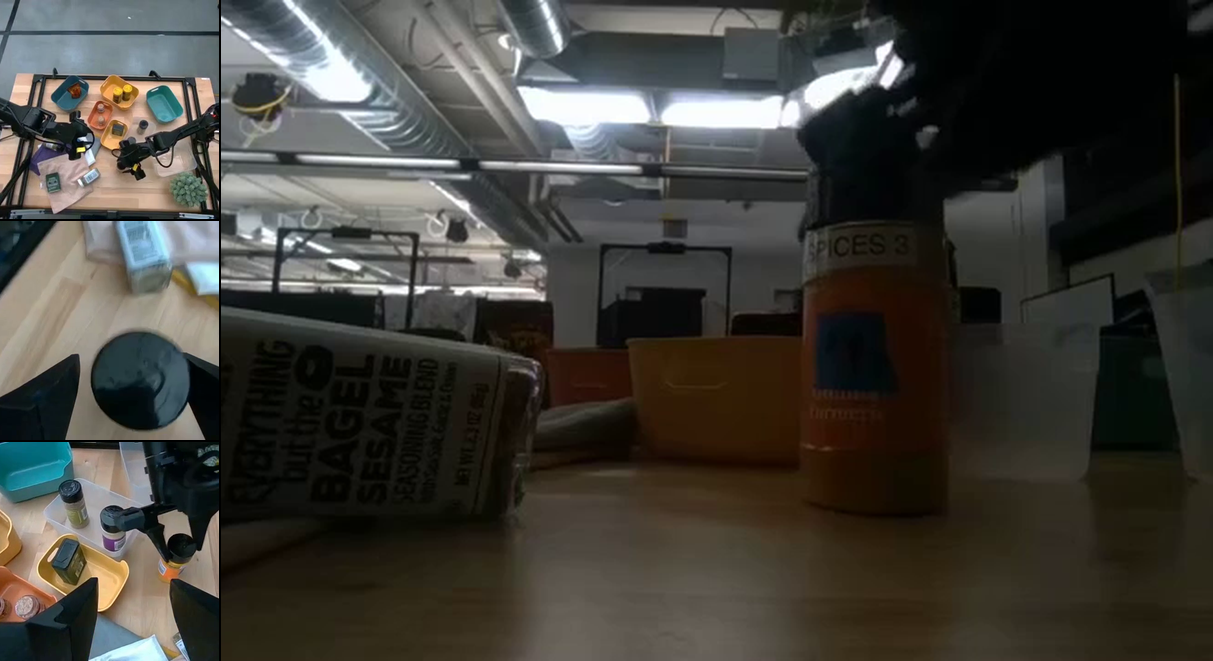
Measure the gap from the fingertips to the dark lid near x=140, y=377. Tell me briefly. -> 0.025 m.
